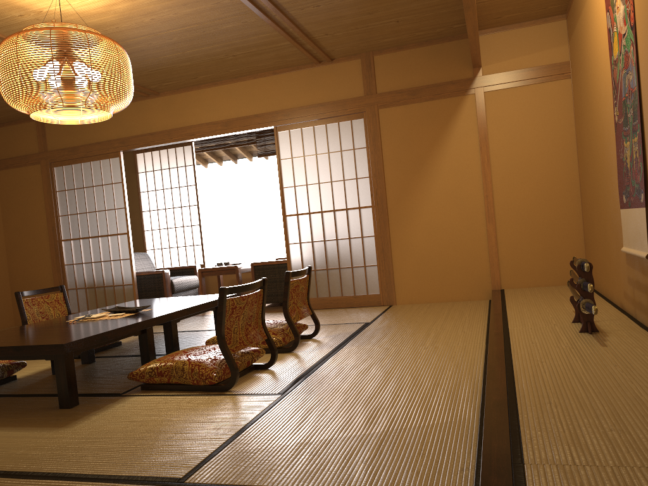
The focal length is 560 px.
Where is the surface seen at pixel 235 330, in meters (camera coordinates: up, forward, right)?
(-0.41, 3.01, -0.48)

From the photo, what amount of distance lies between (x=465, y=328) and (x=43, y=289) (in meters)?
3.50

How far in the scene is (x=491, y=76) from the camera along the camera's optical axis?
5.17 metres

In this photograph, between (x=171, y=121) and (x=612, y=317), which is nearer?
(x=612, y=317)

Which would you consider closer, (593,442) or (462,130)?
(593,442)

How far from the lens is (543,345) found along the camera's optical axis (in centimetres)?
287

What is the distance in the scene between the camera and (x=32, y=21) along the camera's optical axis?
405 cm

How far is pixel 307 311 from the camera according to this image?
4.06 m

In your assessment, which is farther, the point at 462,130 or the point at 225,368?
the point at 462,130

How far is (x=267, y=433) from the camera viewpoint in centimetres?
223

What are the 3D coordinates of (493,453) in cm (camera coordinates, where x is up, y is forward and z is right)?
(-57, 161, 49)

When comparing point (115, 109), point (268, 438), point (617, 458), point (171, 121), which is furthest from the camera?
point (171, 121)

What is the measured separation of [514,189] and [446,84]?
1173mm

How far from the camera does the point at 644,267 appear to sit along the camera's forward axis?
302 cm

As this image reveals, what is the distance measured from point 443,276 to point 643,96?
113 inches

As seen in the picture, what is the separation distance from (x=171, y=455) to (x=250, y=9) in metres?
3.29

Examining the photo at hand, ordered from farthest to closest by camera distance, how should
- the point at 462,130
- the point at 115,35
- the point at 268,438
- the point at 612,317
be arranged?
the point at 462,130
the point at 115,35
the point at 612,317
the point at 268,438

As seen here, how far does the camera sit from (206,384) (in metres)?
2.94

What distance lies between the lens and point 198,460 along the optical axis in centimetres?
201

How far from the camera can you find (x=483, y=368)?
288cm

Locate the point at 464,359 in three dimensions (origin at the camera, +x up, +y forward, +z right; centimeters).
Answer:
(-58, 312, 78)

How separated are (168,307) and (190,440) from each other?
1.89 metres

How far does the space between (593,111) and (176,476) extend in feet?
12.3
